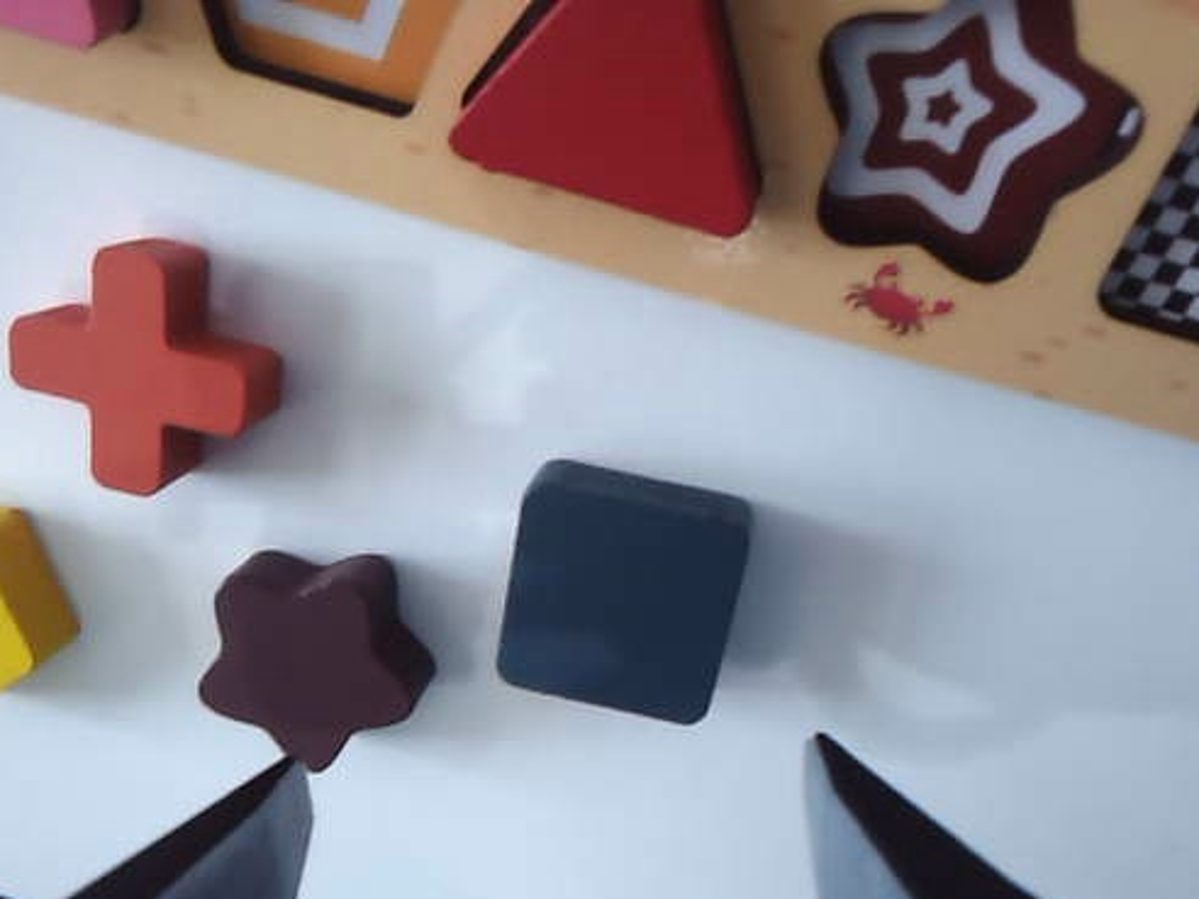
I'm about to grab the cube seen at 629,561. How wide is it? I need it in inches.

1.2 inches wide.

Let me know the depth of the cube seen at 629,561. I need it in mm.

Depth: 151 millimetres.

